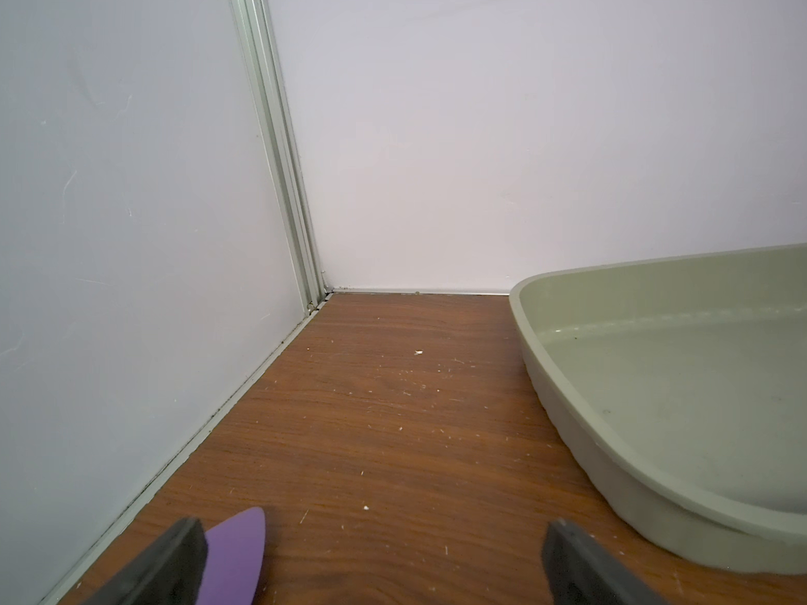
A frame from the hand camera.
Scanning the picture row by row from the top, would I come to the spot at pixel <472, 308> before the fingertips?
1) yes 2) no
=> 1
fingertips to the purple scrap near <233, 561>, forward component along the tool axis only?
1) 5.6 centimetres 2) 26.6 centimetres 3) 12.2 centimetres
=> 1
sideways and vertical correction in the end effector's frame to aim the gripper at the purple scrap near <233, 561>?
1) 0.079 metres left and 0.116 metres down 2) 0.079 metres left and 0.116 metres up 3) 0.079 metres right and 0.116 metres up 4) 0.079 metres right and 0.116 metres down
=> 1
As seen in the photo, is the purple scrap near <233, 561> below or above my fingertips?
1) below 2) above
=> 1
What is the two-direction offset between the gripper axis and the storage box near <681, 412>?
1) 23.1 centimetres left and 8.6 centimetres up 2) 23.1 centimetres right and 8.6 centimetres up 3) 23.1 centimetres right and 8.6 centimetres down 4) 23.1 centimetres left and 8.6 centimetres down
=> 3
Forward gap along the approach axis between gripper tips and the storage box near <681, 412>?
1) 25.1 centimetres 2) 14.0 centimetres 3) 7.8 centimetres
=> 2
